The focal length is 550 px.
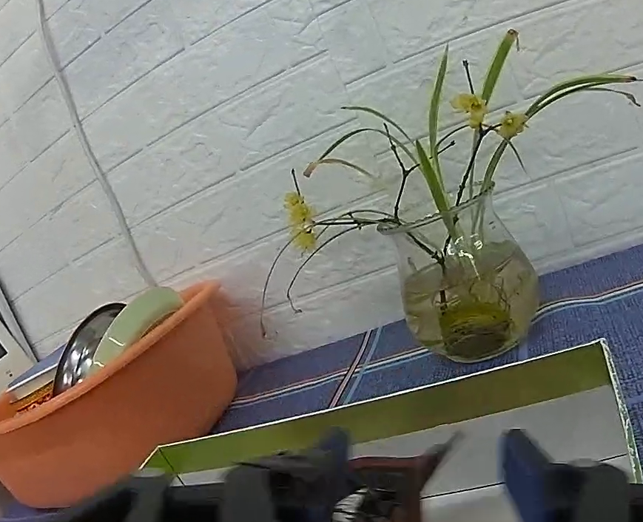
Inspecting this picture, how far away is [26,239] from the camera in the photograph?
71.0 cm

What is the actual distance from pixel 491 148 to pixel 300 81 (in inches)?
8.24

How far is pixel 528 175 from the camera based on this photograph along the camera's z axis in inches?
18.90

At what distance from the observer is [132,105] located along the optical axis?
589 millimetres

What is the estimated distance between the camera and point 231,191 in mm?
584

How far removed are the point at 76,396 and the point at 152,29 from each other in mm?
389

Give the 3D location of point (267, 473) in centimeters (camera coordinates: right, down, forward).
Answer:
(-1.1, 3.9, 9.8)

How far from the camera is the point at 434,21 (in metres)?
0.464

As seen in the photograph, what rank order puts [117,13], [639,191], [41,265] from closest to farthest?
[639,191] < [117,13] < [41,265]

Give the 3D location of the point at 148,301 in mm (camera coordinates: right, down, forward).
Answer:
(-152, 33, 466)

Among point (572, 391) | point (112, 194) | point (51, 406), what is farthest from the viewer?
point (112, 194)

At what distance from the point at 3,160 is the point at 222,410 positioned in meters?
0.485

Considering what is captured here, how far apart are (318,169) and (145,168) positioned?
8.32 inches

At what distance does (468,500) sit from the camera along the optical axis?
255mm

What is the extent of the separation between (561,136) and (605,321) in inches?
7.34

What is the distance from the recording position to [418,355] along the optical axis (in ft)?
1.537

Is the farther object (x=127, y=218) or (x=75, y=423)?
(x=127, y=218)

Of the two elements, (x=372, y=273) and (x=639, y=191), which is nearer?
(x=639, y=191)

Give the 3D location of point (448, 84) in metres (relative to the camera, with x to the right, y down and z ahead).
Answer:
(0.110, -0.162, 0.477)

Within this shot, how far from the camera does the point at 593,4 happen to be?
0.411m

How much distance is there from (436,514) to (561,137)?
1.166ft

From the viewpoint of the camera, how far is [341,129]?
52.5cm

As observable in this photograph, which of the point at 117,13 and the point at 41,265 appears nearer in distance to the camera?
the point at 117,13
